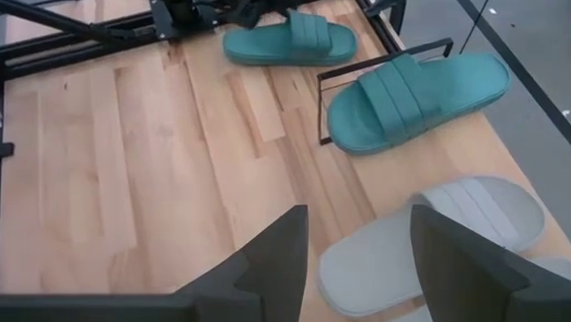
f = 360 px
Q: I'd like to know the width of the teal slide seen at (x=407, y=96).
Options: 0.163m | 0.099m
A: 0.099m
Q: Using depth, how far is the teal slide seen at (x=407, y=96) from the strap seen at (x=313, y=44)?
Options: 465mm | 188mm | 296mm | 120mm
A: 296mm
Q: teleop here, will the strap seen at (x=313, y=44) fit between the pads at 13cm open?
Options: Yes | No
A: Yes
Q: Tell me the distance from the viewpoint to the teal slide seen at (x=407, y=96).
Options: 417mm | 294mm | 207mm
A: 417mm
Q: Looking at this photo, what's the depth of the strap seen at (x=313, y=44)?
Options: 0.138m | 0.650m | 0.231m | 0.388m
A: 0.650m
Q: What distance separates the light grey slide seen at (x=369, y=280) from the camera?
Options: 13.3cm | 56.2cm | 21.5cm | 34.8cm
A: 34.8cm
